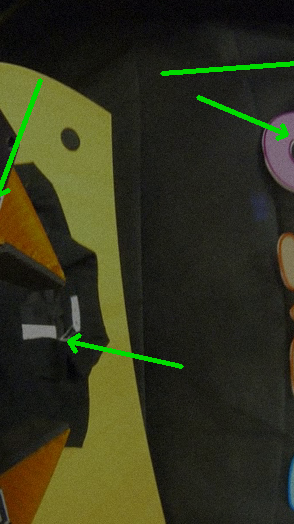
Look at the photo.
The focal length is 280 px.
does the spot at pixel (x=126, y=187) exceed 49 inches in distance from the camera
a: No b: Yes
a

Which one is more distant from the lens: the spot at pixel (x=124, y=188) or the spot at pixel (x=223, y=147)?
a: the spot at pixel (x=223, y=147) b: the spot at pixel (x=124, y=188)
b

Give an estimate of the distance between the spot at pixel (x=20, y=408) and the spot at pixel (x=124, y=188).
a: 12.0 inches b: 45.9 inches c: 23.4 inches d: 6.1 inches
c

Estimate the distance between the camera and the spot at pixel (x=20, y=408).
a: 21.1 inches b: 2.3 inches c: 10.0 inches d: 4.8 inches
c

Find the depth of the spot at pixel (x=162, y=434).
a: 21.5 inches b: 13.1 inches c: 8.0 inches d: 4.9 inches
a

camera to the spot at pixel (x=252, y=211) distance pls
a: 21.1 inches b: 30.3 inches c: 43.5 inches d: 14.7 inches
a

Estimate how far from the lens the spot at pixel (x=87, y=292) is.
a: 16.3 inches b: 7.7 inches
a

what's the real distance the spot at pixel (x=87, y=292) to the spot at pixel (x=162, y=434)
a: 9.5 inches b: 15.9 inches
b

